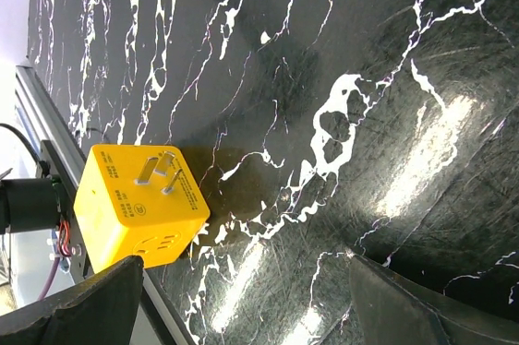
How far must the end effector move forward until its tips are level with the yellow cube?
Approx. 5.3 cm.

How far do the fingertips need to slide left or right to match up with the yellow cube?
Left by 5.9 cm.

